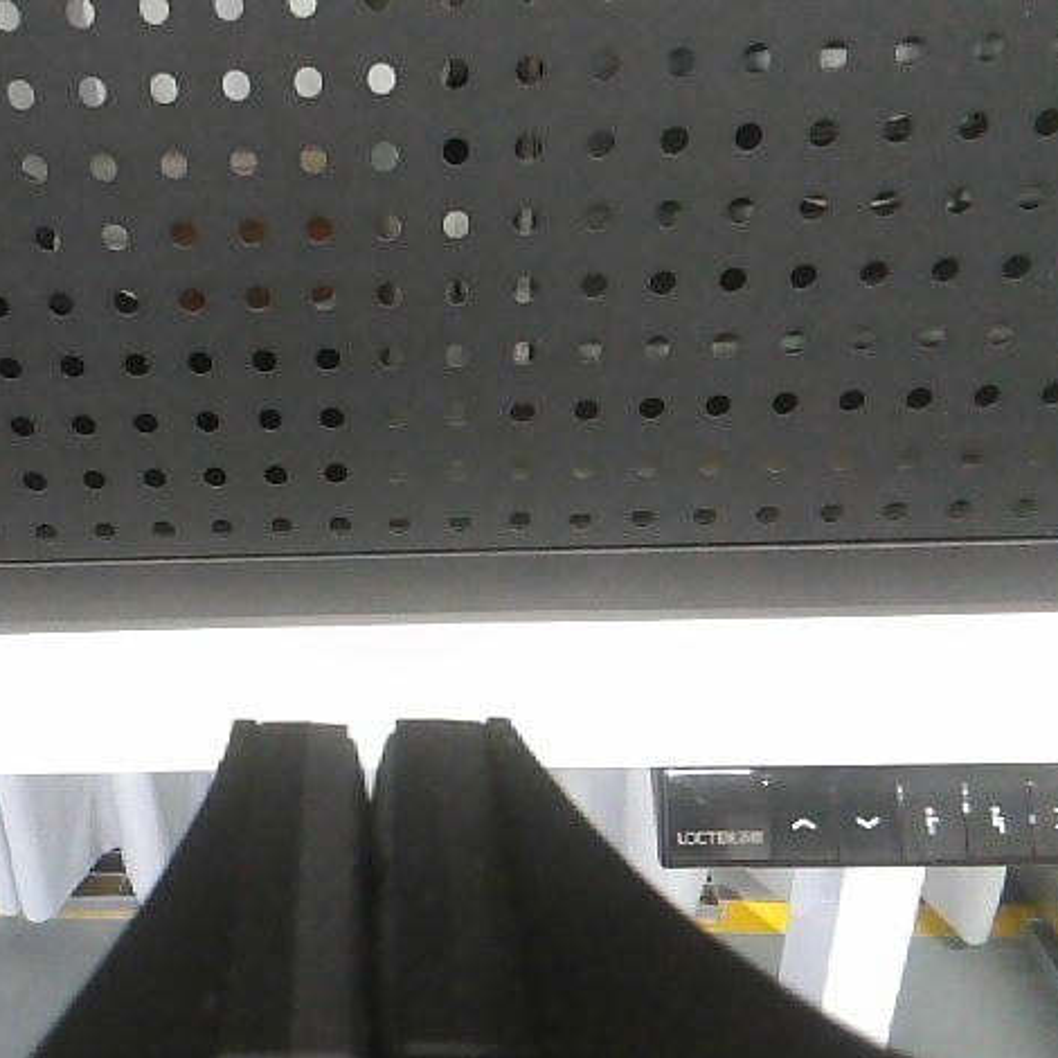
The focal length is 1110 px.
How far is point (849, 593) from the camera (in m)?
0.298
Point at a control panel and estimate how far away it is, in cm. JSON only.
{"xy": [867, 827], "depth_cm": 29.1}
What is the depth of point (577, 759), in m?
0.291
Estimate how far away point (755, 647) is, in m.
0.299
